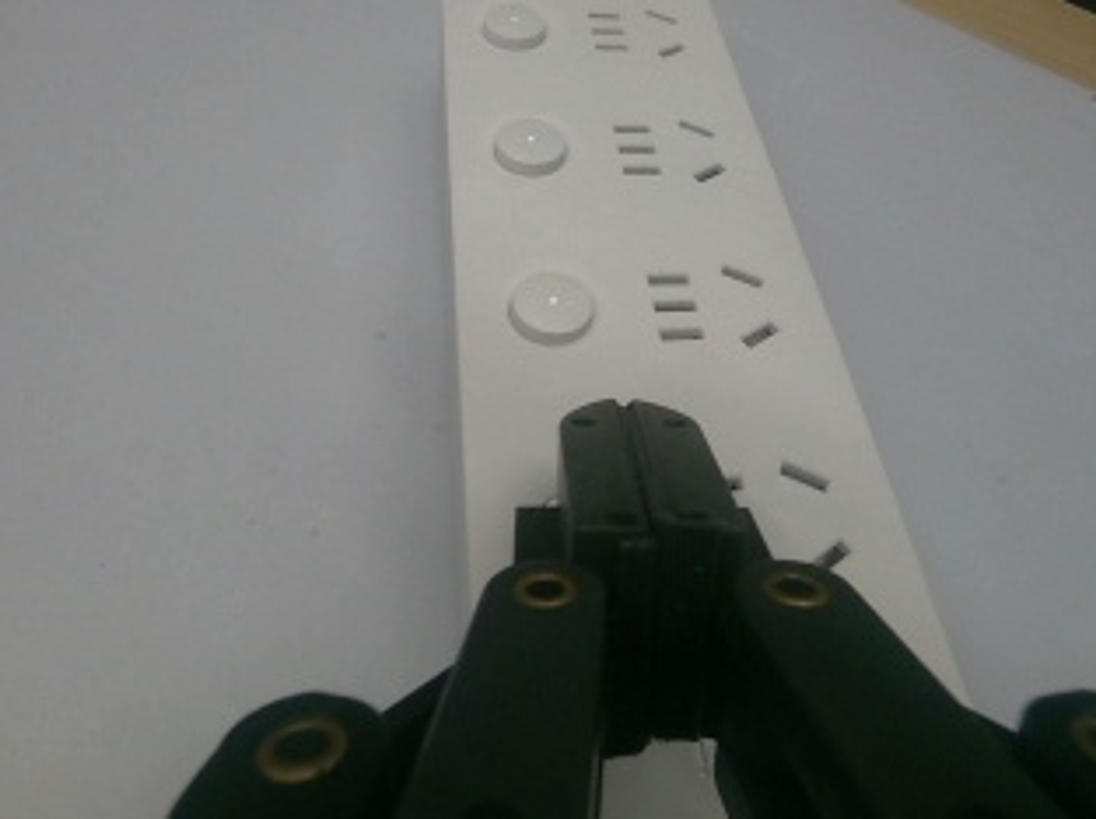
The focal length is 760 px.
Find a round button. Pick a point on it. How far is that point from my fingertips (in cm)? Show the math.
Where the fingertips would meet: at (597, 478), depth ≈ 11.2 cm
Round button: at (551, 306), depth ≈ 11.4 cm
Ahead = object depth − fingertip depth = 11.4 − 11.2 = 0.2 cm
Right of the fingertips ≈ -0.7 cm
Down from the fingertips ≈ -2.6 cm
Straight-line distance = √(ahead² + right² + down²) = √(0.2² + (-0.7)² + (-2.6)²) = 2.7 cm
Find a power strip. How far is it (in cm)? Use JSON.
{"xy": [639, 288], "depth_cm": 12.8}
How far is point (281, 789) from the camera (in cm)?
5.2
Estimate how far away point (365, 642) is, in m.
0.13
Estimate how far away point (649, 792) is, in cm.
7.8
